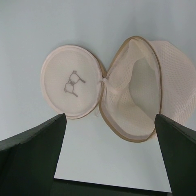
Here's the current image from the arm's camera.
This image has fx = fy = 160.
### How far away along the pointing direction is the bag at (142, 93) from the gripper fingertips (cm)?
Moving straight along its axis, the tool tip reaches the level of the bag at (142, 93) after 12.1 centimetres.

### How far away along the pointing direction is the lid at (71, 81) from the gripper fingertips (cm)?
Moving straight along its axis, the tool tip reaches the level of the lid at (71, 81) after 17.5 centimetres.

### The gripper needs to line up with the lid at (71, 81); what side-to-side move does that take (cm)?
The lateral offset of the lid at (71, 81) from the gripper fingertips is 9.0 centimetres to the left.

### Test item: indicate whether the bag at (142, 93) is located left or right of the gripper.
The lateral correction needed for the bag at (142, 93) is to the right.

